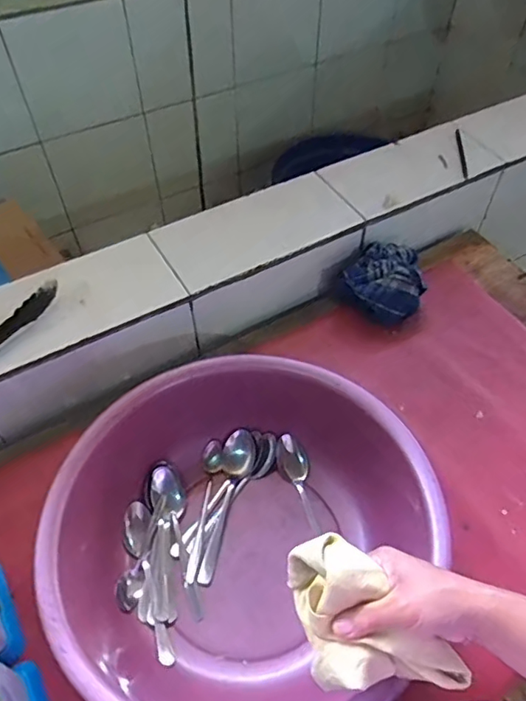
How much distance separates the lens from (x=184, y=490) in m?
0.669

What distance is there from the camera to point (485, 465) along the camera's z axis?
0.712 m

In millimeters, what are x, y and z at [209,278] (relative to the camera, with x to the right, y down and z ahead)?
(-92, -124, 945)

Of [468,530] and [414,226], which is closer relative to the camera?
[468,530]

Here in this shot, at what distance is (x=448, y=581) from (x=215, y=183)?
171.7 cm

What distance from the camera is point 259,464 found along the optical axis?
69.2 centimetres

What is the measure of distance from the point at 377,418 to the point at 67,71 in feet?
4.413

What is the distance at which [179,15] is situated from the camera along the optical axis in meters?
1.507

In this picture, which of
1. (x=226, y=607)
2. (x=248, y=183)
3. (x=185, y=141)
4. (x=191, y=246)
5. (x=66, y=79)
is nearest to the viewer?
(x=226, y=607)

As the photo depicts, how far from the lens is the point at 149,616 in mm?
585

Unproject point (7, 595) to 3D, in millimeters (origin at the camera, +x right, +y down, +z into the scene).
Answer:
(-285, 273, 605)

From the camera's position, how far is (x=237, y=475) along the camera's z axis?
681 mm

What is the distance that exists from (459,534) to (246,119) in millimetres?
1511

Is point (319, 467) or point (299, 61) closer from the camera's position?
point (319, 467)

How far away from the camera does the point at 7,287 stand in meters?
0.732

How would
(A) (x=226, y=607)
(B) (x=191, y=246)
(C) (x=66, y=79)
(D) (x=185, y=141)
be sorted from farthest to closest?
(D) (x=185, y=141), (C) (x=66, y=79), (B) (x=191, y=246), (A) (x=226, y=607)

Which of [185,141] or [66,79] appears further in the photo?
[185,141]

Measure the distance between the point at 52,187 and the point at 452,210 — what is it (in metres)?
1.178

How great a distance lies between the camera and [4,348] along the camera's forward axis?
694 mm

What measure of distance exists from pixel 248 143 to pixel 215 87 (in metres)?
0.218

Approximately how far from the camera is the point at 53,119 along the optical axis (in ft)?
4.991

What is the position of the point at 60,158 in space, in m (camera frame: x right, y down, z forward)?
(-0.580, -0.548, 1.592)

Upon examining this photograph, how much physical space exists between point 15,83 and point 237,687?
146.8cm
